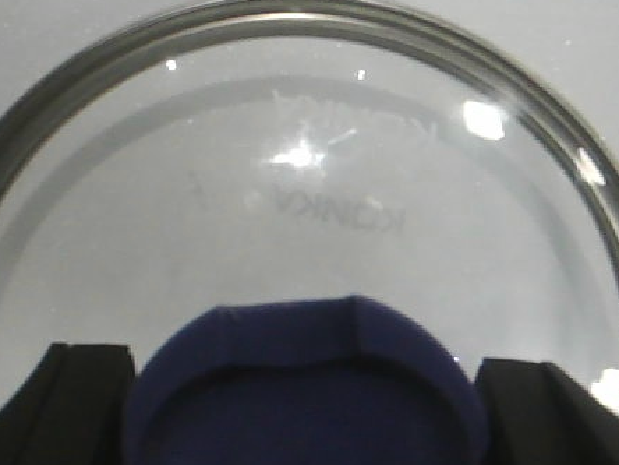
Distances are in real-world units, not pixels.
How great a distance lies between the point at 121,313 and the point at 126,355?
77 mm

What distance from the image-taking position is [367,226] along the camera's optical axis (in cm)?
18.1

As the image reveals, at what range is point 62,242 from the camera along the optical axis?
17.7 centimetres

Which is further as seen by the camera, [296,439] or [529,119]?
[529,119]

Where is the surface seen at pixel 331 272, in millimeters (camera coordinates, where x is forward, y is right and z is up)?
(181, 6, -11)

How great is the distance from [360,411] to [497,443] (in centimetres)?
2.0

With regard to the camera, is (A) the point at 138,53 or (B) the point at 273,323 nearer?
(B) the point at 273,323

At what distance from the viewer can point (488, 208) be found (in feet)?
0.59

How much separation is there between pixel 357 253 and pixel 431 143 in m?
0.04

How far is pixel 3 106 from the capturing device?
0.572ft

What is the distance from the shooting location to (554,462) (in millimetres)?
87

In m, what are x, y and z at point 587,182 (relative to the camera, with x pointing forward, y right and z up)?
(0.174, 0.070, 0.013)

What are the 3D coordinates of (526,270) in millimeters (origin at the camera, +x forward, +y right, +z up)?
(183, 58, -10)

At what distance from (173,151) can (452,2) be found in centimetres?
8.1

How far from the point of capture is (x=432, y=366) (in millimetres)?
91

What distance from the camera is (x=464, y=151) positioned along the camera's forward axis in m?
0.18

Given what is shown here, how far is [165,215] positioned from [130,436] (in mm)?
95

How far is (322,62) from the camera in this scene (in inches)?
6.92

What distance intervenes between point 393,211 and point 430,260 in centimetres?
1.6

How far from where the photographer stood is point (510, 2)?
17.7 centimetres
